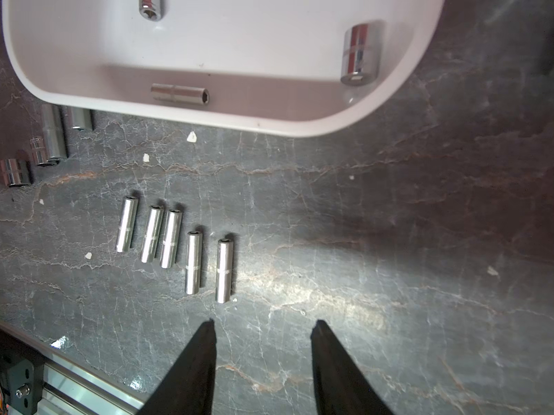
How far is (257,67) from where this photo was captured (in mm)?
166

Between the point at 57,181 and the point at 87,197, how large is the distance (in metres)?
0.042

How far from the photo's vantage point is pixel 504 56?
139mm

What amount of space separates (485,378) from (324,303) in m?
0.103

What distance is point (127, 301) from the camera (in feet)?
0.705

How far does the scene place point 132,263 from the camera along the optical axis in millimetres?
210

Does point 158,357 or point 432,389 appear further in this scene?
point 158,357

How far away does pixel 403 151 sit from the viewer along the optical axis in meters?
0.154

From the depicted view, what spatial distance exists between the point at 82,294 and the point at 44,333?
0.267 feet

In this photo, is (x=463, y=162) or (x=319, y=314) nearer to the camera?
(x=463, y=162)

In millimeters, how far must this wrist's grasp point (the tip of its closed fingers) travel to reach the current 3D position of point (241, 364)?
124

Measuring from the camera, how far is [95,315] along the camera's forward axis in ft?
0.742

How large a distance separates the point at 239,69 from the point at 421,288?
0.616 ft

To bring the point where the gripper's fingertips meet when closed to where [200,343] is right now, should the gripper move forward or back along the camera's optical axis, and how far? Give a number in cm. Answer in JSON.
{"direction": "back", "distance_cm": 1.7}

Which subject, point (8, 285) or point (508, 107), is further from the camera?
point (8, 285)

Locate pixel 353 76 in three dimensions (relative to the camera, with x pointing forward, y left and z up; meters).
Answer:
(0.143, -0.045, 0.073)

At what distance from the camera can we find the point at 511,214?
14.6cm

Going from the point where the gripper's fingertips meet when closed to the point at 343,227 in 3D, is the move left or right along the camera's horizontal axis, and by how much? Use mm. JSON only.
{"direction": "right", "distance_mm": 52}

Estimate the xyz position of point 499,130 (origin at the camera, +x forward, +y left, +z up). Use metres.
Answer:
(0.143, -0.127, 0.041)

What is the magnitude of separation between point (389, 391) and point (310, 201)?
0.134m

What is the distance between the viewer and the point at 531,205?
0.471ft

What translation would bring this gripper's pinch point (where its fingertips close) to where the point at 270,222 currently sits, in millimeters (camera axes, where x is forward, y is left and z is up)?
(82, -1, 39)

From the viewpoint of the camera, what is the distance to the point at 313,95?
0.522ft

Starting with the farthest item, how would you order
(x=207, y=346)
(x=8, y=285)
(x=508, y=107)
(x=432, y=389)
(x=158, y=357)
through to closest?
(x=8, y=285) → (x=158, y=357) → (x=432, y=389) → (x=508, y=107) → (x=207, y=346)

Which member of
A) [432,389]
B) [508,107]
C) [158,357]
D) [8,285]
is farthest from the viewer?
[8,285]

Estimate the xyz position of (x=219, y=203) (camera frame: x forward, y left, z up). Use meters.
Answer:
(0.185, 0.047, 0.003)

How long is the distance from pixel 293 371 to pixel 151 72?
0.825 feet
